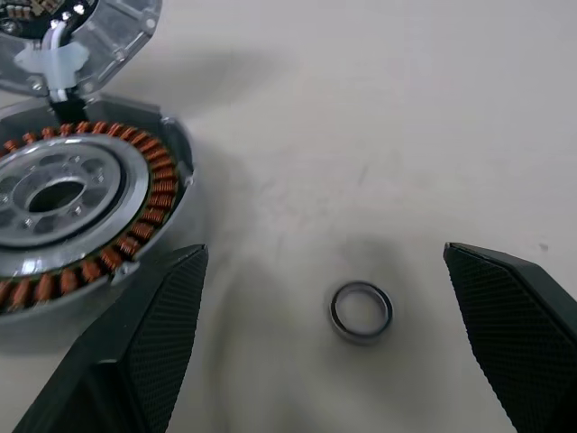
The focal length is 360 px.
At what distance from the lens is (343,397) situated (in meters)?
0.102

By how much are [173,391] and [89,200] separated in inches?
2.79

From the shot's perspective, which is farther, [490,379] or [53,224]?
[53,224]

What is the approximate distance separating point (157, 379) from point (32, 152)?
108mm

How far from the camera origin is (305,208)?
14.5 centimetres

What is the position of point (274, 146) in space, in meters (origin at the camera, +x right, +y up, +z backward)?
(-0.005, 0.032, -0.167)

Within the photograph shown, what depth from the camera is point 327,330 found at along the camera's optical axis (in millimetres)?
114

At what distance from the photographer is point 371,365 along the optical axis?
0.107 m

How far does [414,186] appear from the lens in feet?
0.501

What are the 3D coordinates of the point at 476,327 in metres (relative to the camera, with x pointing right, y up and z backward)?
(0.046, -0.027, -0.086)

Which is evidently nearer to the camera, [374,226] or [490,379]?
[490,379]

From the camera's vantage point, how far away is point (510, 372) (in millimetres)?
72

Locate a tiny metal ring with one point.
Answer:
(361, 311)

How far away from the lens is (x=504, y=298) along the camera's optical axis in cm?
7.5

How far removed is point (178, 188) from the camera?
0.122m

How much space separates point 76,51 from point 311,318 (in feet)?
0.428

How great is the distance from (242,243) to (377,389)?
0.218 feet
